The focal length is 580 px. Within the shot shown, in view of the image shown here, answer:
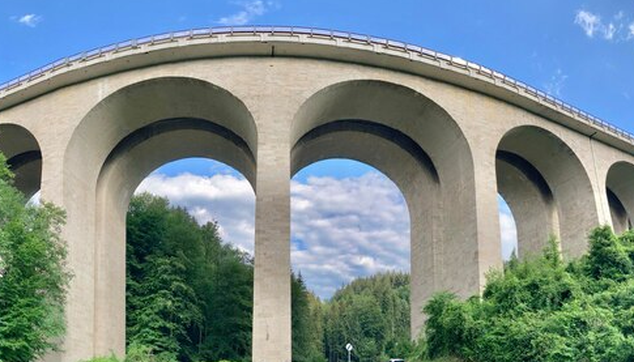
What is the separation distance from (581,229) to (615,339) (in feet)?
67.0

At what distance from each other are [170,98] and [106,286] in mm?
10600

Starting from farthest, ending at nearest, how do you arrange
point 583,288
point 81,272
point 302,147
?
point 302,147, point 81,272, point 583,288

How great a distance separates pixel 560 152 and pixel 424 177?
8212 mm

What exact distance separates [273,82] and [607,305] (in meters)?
16.9

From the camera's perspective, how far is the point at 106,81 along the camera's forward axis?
28.0 m

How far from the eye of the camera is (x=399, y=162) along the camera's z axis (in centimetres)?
3609

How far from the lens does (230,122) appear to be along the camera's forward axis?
31034 millimetres

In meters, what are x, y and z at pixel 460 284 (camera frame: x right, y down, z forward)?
(7.40, 5.33, 30.24)

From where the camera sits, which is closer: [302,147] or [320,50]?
[320,50]

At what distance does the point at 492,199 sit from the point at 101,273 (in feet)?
67.9

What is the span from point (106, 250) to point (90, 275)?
7.00 ft

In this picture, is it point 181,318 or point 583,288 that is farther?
point 181,318

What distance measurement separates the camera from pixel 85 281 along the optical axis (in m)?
28.1

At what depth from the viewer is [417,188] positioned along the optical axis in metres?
35.8

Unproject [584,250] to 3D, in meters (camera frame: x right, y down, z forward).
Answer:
(16.08, 4.17, 35.64)

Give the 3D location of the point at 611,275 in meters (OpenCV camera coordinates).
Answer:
(10.73, 3.44, 21.71)

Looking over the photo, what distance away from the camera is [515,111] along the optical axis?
32.7 m

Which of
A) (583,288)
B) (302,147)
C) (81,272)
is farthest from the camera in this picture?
(302,147)

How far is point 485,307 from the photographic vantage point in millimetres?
23305

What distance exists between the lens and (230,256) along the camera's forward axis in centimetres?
4869

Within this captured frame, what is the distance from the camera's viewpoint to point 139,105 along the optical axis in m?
29.6

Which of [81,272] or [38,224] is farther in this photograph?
[81,272]
